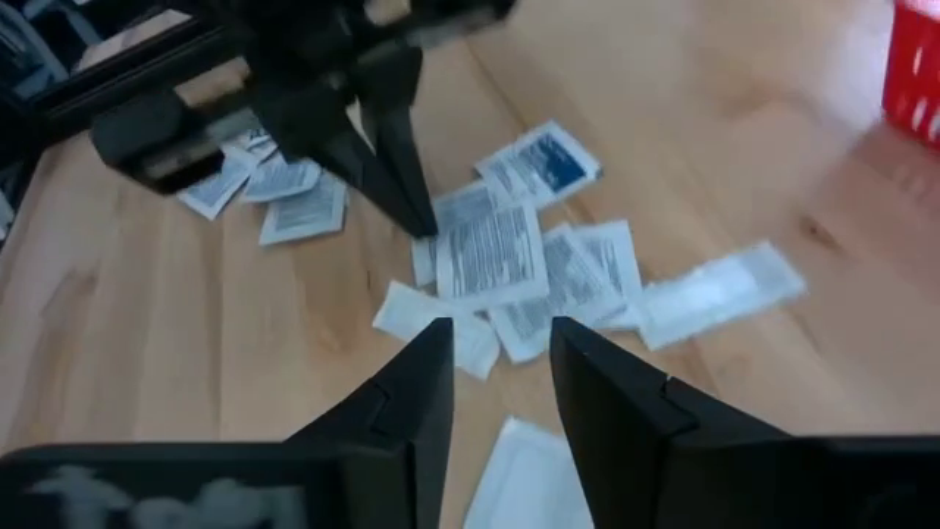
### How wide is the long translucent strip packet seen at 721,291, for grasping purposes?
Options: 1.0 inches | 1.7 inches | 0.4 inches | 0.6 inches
1.0 inches

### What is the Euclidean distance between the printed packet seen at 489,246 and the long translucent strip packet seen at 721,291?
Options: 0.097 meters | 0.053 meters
0.097 meters

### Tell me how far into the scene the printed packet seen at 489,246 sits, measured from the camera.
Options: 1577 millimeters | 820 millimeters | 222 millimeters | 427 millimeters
222 millimeters

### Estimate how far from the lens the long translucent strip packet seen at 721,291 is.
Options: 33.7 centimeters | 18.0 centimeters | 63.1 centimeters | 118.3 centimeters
18.0 centimeters

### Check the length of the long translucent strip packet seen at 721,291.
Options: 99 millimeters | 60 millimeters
60 millimeters

